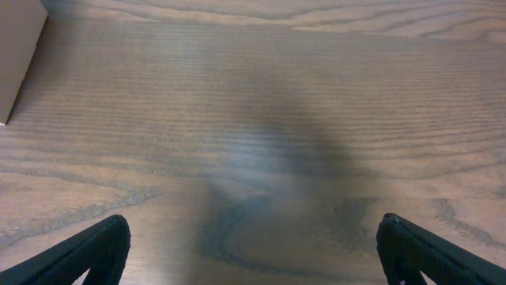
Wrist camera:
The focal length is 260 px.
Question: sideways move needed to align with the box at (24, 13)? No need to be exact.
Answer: 20 centimeters left.

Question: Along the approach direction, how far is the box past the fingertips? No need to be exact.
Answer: 17 centimeters.

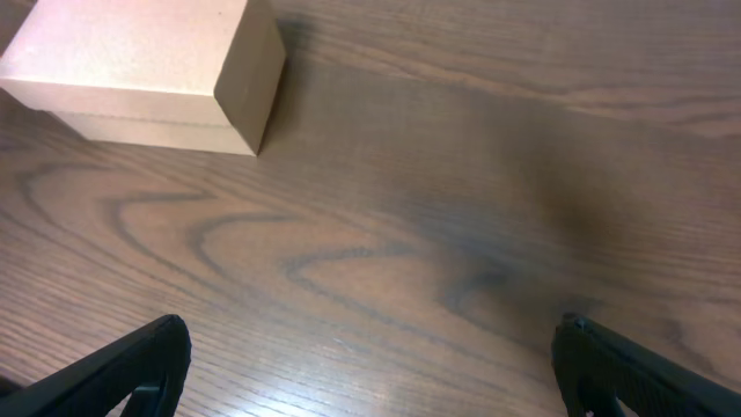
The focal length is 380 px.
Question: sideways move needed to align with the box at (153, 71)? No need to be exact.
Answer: 17 centimeters left.

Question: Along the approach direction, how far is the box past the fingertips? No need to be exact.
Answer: 23 centimeters.

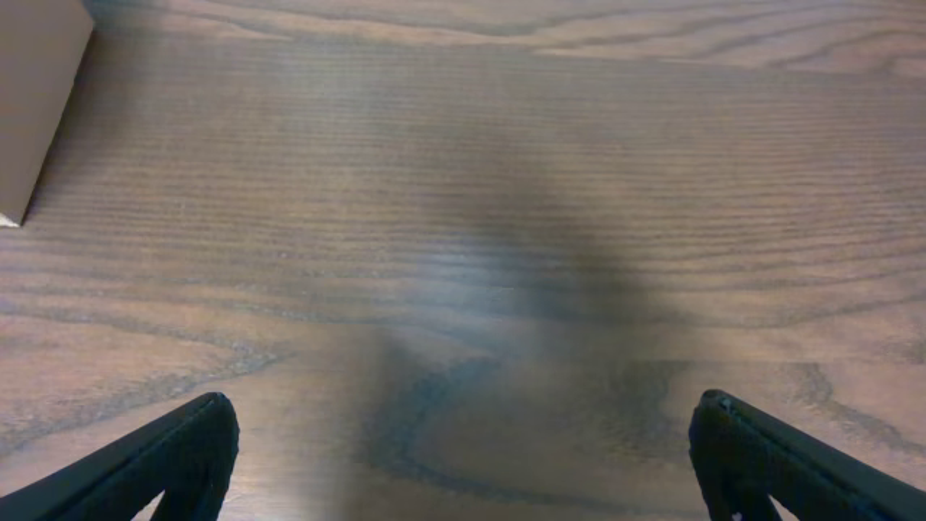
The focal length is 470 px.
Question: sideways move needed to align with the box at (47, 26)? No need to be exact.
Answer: 20 centimeters left.

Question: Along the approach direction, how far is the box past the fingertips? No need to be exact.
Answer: 17 centimeters.

